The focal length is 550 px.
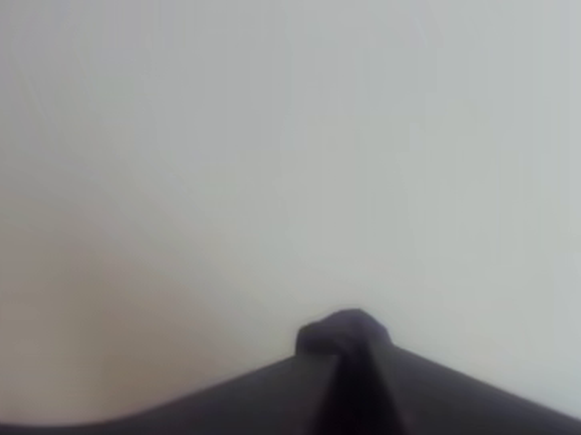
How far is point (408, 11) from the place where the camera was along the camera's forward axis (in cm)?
53.6

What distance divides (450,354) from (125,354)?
1.670 ft

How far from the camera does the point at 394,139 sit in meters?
0.565

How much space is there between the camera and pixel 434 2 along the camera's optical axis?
522mm

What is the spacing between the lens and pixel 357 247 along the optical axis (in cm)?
60.4

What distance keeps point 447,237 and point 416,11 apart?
0.238 meters

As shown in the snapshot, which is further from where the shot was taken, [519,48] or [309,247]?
[309,247]

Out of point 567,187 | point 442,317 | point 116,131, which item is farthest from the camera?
point 116,131

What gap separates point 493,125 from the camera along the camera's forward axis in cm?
51.2

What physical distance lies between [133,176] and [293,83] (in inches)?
11.12

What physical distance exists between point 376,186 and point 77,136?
48.9 centimetres

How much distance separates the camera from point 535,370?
52.3 cm

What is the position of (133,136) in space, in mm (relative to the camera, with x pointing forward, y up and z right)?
(746, 112, -222)

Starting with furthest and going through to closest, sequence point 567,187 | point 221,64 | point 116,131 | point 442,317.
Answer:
point 116,131 → point 221,64 → point 442,317 → point 567,187

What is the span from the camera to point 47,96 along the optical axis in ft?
2.736

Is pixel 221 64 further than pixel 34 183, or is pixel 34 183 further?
pixel 34 183

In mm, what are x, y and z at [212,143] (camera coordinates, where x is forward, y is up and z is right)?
(681, 92, -99)

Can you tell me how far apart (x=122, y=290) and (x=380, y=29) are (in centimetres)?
52.7

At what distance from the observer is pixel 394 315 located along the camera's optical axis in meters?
0.593

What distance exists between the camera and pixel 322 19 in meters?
0.584

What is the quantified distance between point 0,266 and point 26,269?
0.099 meters

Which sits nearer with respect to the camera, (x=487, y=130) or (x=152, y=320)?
(x=487, y=130)

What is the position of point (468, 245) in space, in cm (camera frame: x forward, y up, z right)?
(54.2, -2.9, 18.1)
